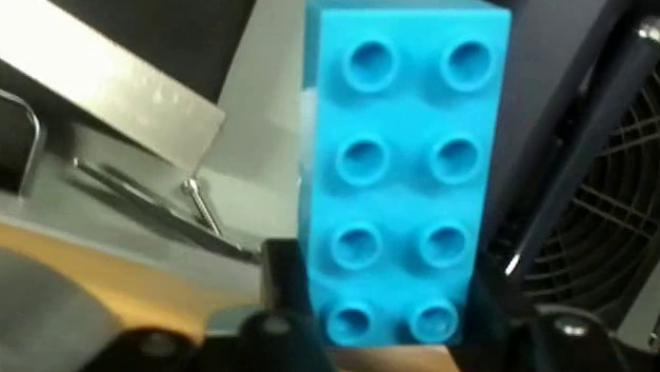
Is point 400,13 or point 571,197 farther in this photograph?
point 571,197

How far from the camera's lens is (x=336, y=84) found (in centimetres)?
14.2

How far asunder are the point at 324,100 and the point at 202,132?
0.539 feet

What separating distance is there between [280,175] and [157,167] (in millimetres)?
54

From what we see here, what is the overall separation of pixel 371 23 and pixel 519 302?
0.185 ft

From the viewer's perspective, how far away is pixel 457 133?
146mm

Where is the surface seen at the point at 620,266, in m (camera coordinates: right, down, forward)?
(0.120, 0.034, 0.336)

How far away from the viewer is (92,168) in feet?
1.09

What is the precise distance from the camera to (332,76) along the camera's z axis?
0.14 metres

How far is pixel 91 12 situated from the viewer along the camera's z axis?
0.953 ft

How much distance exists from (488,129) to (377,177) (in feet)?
0.07

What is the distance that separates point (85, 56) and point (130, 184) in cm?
6.4

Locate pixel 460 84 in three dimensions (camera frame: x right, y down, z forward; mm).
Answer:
(23, -18, 143)

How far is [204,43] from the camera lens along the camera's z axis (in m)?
0.30

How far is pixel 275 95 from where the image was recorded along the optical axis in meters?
0.33

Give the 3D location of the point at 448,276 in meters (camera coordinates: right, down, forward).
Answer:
(0.023, 0.018, 0.155)

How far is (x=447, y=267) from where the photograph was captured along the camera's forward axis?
0.15 metres

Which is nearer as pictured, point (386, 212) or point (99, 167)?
point (386, 212)

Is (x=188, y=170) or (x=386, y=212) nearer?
(x=386, y=212)

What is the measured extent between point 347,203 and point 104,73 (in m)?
0.17

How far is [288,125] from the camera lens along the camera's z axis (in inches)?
13.21
